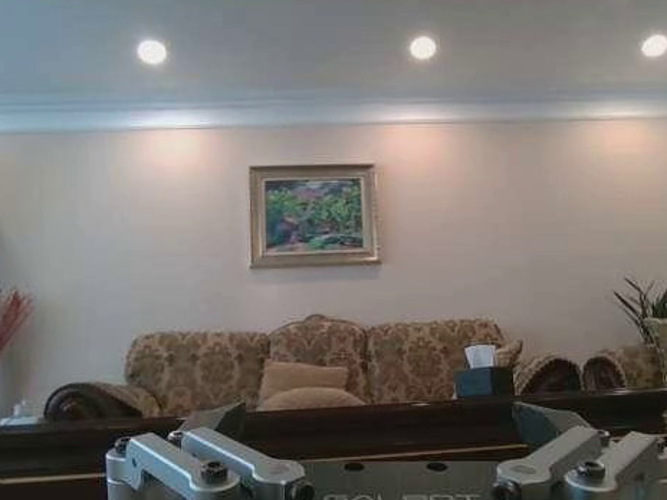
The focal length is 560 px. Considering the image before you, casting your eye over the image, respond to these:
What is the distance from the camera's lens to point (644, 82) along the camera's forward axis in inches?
152.06

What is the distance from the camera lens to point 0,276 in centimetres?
340.1

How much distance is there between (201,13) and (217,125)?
83.4 cm

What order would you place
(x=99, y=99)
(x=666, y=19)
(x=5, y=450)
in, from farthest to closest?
(x=99, y=99) → (x=666, y=19) → (x=5, y=450)

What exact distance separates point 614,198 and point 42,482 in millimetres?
3658

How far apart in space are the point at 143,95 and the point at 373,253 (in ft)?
5.916

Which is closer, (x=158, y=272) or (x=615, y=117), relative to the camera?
(x=158, y=272)

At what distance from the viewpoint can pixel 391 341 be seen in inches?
121.14

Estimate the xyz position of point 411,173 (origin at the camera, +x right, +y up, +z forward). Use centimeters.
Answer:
(51.3, 49.7, 369.5)

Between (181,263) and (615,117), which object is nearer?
(181,263)

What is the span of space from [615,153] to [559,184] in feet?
1.608

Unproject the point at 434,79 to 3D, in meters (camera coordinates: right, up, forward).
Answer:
(0.665, 1.109, 3.724)

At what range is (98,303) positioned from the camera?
3374mm

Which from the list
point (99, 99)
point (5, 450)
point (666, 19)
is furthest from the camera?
point (99, 99)

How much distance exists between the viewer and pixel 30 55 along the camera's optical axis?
10.804 ft

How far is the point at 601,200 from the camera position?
369.1 cm

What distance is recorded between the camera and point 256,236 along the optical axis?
3533 millimetres

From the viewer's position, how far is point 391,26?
10.492 ft

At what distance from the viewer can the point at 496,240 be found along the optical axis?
3.580m

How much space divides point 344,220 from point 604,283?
5.617ft

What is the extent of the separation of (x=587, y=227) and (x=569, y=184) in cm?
31.3

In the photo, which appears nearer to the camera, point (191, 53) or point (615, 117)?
point (191, 53)

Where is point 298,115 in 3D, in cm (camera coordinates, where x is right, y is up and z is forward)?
(-22.8, 88.0, 377.8)
